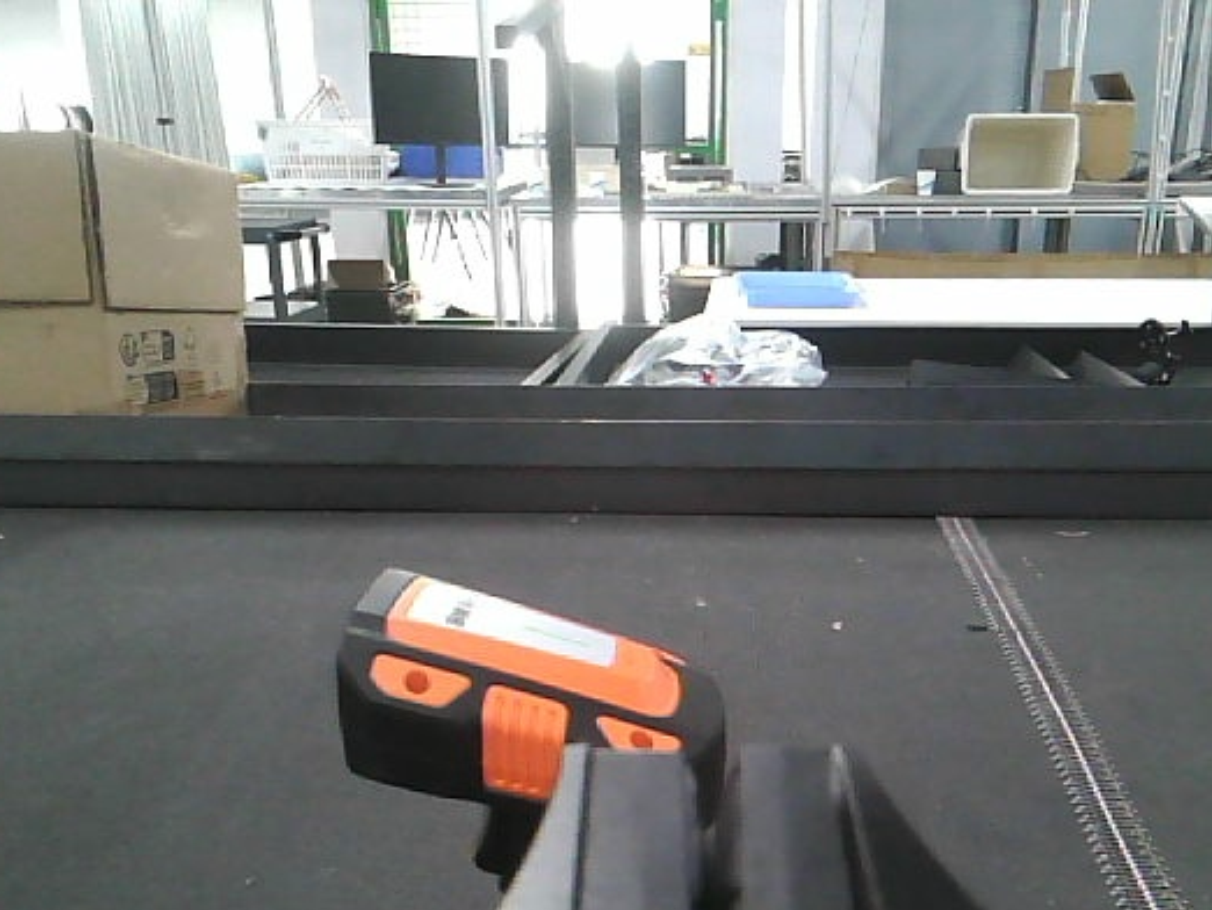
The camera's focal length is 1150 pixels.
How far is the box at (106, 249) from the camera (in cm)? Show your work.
Real size ≈ 21.9 cm
Opposite edges: (106, 140), (106, 412)
Apparent size = 412 - 140 = 272 px
Depth = focal length · real size / apparent size = 1150 · 21.9 / 272 = 92.6 cm
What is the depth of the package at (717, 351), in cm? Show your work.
Real size ≈ 27.3 cm
Opposite edges: (635, 351), (818, 351)
Apparent size = 818 - 635 = 183 px
Depth = focal length · real size / apparent size = 1150 · 27.3 / 183 = 171.6 cm
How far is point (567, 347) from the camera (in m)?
1.787
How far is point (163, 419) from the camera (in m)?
0.926
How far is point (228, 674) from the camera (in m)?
0.678
